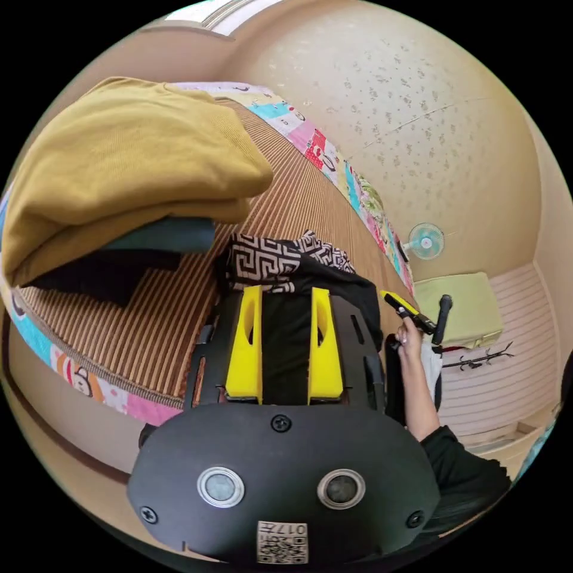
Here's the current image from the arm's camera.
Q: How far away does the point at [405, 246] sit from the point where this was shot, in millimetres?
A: 1539 mm.
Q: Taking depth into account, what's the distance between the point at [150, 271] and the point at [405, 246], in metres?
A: 2.044 m.
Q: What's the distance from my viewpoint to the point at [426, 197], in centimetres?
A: 115.7 cm.
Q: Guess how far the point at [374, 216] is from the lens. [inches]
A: 43.7 in.
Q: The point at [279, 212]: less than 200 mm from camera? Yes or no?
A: No.
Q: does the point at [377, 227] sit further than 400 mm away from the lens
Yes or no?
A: Yes.
